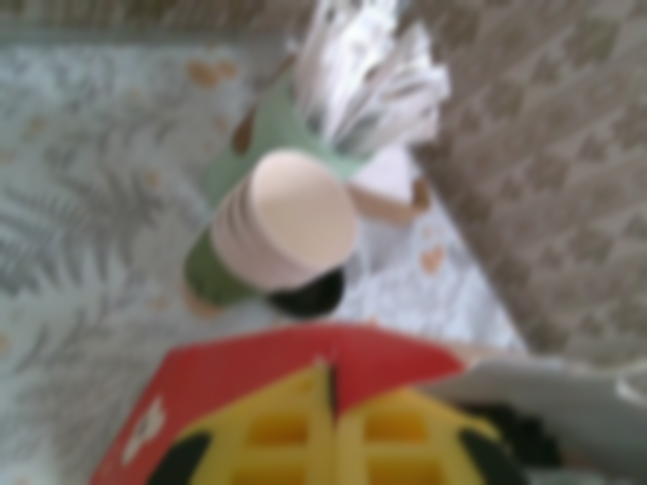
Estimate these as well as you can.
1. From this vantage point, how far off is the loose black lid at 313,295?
roughly 417 mm
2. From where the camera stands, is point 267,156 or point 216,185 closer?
point 267,156
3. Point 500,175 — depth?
roughly 696 mm
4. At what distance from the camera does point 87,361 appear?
roughly 287 mm
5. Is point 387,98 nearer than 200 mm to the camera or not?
nope
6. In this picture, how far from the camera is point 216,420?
roughly 67 mm
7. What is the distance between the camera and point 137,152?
roughly 375 mm
